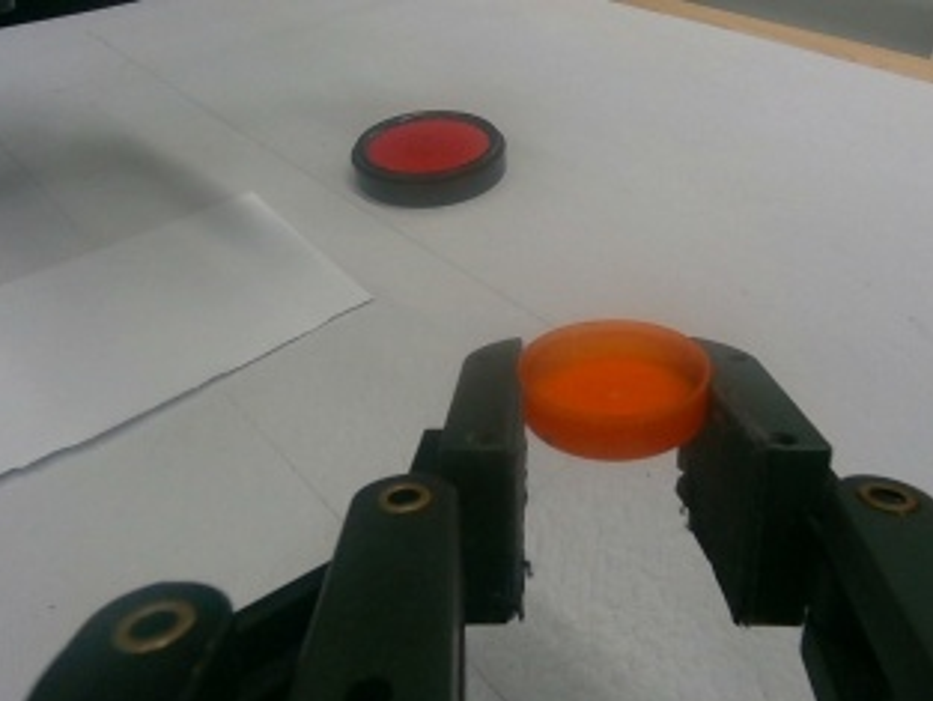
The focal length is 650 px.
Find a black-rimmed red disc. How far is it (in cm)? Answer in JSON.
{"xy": [427, 156], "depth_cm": 28.4}
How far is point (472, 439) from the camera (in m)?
0.073
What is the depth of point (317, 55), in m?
0.408
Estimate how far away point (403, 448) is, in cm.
18.3
